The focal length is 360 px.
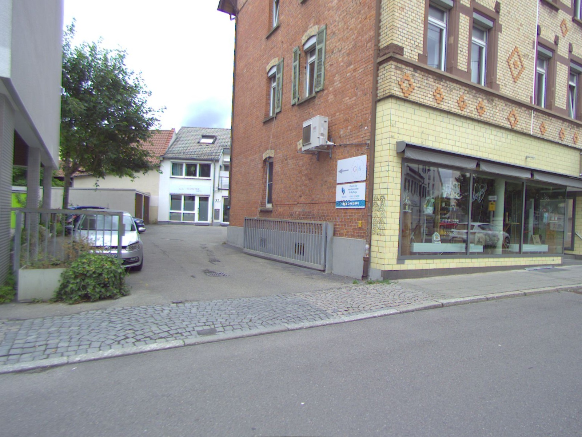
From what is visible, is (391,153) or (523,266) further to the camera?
(523,266)

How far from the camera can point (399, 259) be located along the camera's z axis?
27.4 ft

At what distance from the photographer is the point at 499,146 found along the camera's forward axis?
10.2 metres

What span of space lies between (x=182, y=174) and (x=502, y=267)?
2529cm

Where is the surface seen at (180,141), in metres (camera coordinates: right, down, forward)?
(-9.82, -6.58, 31.92)

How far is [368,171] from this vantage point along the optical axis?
8435mm

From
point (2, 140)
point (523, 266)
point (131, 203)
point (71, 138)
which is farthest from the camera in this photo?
point (131, 203)

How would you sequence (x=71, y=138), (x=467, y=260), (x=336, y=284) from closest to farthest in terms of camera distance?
(x=336, y=284)
(x=467, y=260)
(x=71, y=138)

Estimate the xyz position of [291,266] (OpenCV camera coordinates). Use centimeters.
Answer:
(2, 131, 1016)

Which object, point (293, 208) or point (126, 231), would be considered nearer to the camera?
point (126, 231)

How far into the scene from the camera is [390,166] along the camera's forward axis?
812 cm

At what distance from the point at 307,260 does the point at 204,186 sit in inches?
840

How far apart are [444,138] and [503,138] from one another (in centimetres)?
254

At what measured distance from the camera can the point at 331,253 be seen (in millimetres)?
9632

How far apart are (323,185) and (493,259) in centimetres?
526

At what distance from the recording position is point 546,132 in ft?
38.1

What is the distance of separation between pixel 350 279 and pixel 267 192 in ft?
23.0

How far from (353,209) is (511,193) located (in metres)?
23.5

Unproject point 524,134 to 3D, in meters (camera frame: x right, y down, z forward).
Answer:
(7.06, -2.43, 10.80)

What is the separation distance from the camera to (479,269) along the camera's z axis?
9.75 m

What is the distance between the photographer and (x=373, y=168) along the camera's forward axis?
836cm

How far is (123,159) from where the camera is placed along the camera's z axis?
60.6ft
